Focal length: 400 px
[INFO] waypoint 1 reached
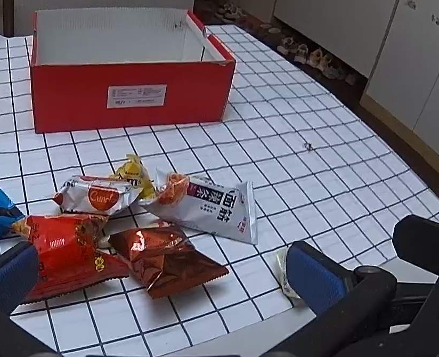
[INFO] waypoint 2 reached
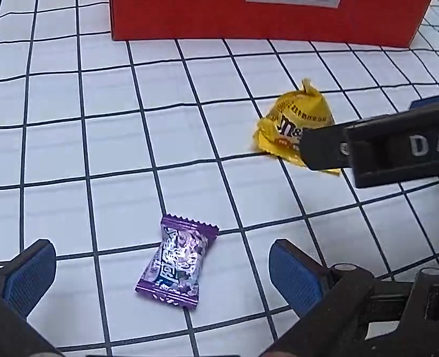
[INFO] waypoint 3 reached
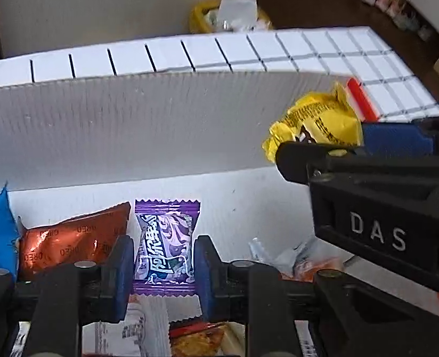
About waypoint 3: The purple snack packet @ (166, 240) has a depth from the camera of 15cm.
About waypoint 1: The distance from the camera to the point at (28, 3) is 120cm.
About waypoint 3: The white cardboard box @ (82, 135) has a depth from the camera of 23cm.
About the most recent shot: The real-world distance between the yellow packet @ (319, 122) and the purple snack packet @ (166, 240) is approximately 8cm.
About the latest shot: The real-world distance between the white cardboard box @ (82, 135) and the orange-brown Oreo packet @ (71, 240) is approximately 6cm.
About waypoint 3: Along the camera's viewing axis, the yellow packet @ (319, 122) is 17cm out.
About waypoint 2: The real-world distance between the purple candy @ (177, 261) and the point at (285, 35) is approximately 21cm.
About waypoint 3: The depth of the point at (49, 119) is 21cm.
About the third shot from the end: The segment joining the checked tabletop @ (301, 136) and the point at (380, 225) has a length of 20cm.
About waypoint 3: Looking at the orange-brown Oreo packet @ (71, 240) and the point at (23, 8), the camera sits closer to the orange-brown Oreo packet @ (71, 240).
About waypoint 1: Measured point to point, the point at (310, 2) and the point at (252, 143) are 231cm apart.
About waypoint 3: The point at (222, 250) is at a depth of 28cm.
